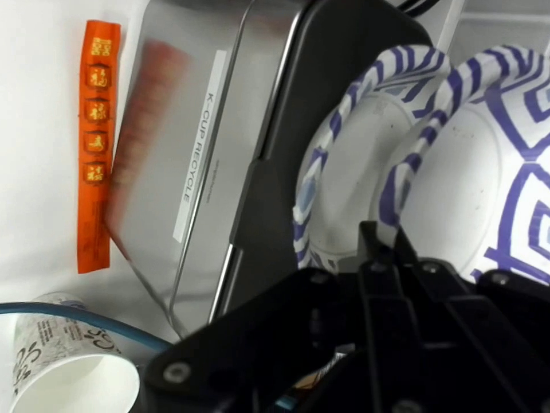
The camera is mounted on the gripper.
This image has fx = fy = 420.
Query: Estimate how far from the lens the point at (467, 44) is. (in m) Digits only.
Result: 0.429
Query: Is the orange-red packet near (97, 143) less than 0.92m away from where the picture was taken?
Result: yes
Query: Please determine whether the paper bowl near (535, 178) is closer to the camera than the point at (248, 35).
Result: yes
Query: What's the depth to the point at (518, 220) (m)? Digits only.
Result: 0.193
